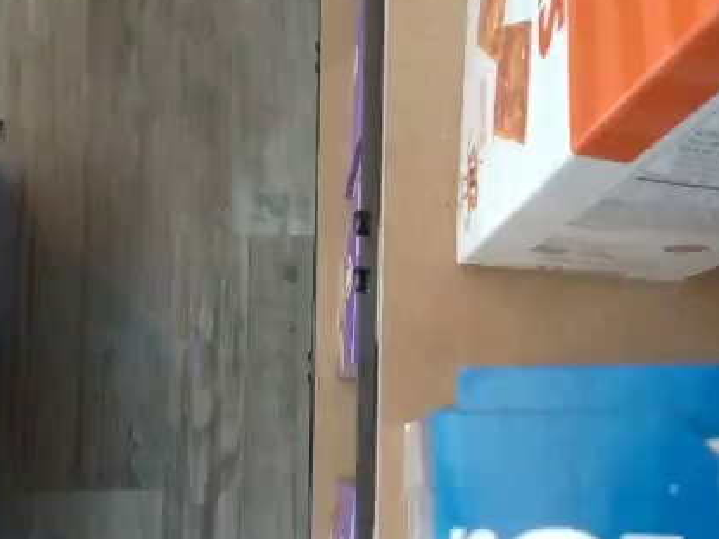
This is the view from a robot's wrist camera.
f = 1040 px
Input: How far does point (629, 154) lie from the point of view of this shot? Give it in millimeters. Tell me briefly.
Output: Roughly 186 millimeters.
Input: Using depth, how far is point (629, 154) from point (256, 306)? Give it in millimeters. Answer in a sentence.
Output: I get 861 millimeters.
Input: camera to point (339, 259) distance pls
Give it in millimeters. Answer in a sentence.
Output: Its depth is about 969 millimeters.
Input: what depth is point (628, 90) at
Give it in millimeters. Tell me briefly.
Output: 159 millimeters from the camera.
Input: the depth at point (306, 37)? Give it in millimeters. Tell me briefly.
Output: Around 1082 millimeters.
